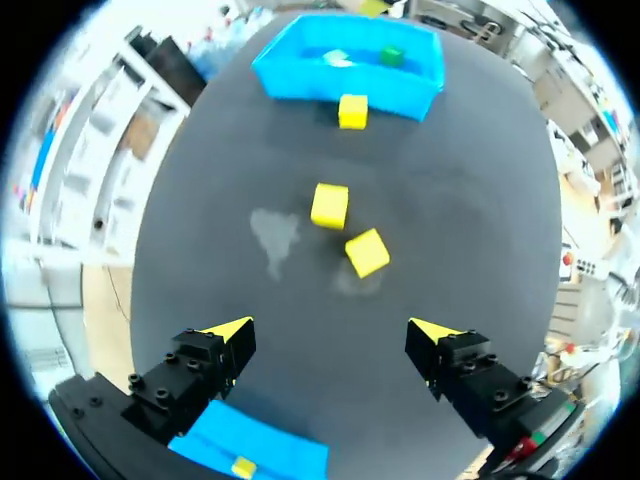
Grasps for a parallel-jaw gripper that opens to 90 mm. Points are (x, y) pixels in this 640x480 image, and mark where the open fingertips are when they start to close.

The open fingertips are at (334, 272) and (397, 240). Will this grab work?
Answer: Yes

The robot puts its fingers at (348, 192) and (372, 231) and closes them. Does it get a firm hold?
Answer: No

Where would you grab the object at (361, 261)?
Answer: [[341, 267], [388, 241]]

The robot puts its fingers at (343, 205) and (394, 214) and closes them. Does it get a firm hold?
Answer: No

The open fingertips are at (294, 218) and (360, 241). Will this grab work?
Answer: No

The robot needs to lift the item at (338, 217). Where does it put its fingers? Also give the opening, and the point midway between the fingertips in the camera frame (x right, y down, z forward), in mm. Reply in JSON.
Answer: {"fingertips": [[307, 206], [357, 214]], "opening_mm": 53, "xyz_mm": [2, -35, 214]}

